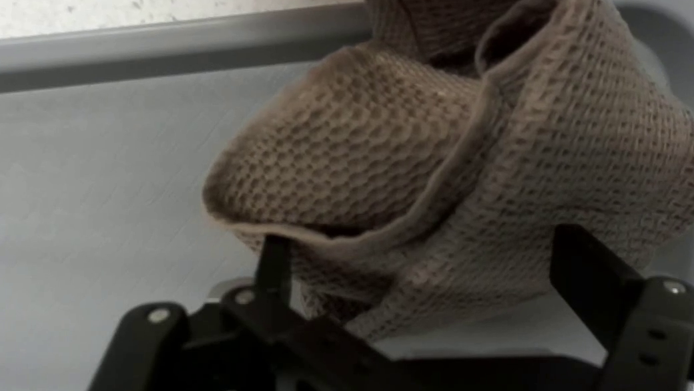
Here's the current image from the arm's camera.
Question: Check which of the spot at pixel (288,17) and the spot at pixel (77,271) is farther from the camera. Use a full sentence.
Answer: Comparing the spot at pixel (288,17) with the spot at pixel (77,271), the object at greater depth is the spot at pixel (77,271).

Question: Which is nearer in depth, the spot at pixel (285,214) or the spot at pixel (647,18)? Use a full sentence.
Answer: Between the spot at pixel (285,214) and the spot at pixel (647,18), the one more in the foreground is the spot at pixel (285,214).

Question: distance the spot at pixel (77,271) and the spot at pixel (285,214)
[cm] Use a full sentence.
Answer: Measured point to point, the spot at pixel (77,271) and the spot at pixel (285,214) are 13.3 centimeters apart.

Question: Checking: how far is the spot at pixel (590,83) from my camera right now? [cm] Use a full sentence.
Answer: The distance from the camera to the spot at pixel (590,83) is 12.8 centimeters.

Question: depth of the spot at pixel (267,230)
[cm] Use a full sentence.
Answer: Looking through the camera, the spot at pixel (267,230) is about 14.5 centimeters away.

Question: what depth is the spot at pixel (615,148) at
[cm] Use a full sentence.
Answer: The camera sees the spot at pixel (615,148) at a depth of 14.1 centimeters.

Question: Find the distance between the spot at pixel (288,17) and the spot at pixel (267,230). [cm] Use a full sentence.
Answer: As the crow flies, the spot at pixel (288,17) to the spot at pixel (267,230) is 8.5 centimeters.

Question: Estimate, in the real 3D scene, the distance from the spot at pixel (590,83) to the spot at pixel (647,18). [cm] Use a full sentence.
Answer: The 3D distance between the spot at pixel (590,83) and the spot at pixel (647,18) comes to 9.8 centimeters.

